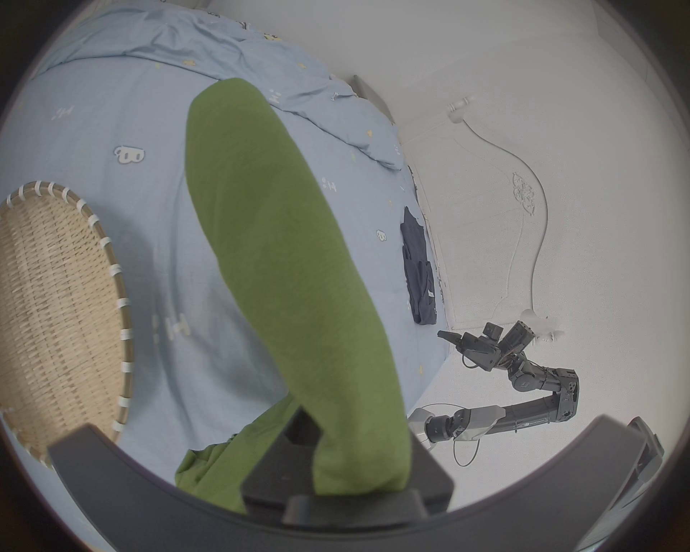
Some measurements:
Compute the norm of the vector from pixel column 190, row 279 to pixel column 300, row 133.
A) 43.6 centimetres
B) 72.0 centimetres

A

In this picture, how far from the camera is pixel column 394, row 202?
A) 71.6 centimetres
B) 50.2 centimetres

A

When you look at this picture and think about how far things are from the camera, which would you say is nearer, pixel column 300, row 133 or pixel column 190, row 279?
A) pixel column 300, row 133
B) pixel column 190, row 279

B

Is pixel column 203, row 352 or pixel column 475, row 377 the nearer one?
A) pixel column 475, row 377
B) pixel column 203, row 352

B

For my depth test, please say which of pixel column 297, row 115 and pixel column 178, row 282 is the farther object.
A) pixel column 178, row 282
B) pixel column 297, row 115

B

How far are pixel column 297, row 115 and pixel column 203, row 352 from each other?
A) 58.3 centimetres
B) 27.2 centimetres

A

